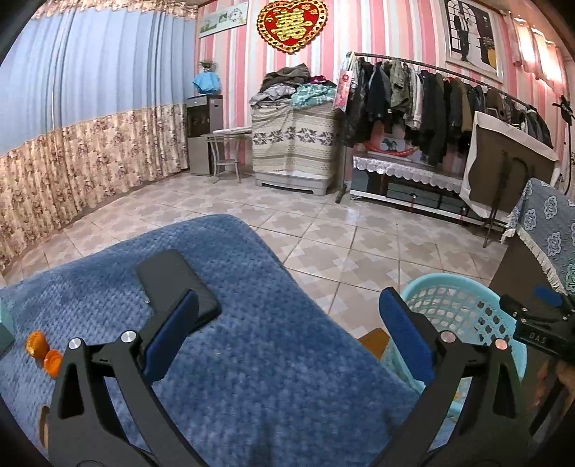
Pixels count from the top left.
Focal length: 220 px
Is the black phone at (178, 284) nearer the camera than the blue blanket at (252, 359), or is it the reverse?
The blue blanket
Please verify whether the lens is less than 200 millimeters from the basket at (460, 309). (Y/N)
N
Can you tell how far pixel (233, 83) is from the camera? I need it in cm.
226.8 centimeters
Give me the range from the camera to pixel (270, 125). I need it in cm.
186.9 centimeters
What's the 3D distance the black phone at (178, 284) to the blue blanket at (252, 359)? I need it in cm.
14.2 centimeters
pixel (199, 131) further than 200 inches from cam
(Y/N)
N
